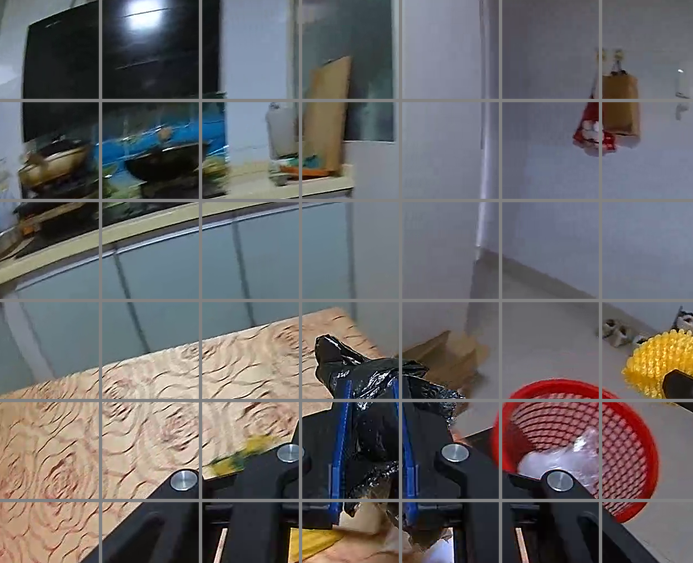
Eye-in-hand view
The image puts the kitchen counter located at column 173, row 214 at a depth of 85.0 cm.
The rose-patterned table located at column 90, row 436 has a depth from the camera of 28.6 cm.
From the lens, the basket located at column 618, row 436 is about 29.0 cm away.
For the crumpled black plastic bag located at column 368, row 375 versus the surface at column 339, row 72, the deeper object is the surface at column 339, row 72.
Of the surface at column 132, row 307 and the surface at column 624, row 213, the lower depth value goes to the surface at column 132, row 307.
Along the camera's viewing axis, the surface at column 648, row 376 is 13.7 cm out.
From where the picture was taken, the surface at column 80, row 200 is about 77.0 cm away.
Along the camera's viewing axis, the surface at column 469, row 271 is 112.4 cm out.
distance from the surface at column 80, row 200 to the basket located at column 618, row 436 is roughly 130.0 cm
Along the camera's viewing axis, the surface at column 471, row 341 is 113.5 cm out.
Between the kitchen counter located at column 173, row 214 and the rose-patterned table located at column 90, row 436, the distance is 69.2 cm.
